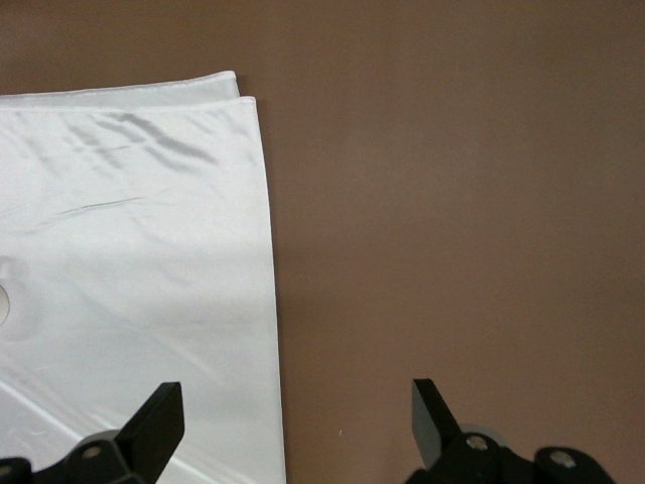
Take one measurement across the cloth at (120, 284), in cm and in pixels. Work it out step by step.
Real size ≈ 41.6 cm
Edges: (6, 291), (272, 277)
Size in the image = √((272 − 6)² + (291 − 277)²) = 266 px
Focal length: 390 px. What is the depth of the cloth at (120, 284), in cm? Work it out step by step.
Depth = focal length × real size / size in the image = 390 × 41.6 / 266 = 61.0 cm
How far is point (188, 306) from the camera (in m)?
0.605
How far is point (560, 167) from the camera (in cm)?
58.2
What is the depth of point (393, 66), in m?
0.568
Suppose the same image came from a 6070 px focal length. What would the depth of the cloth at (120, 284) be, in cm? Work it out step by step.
Depth = focal length × real size / size in the image = 6070 × 41.6 / 266 = 949.3 cm
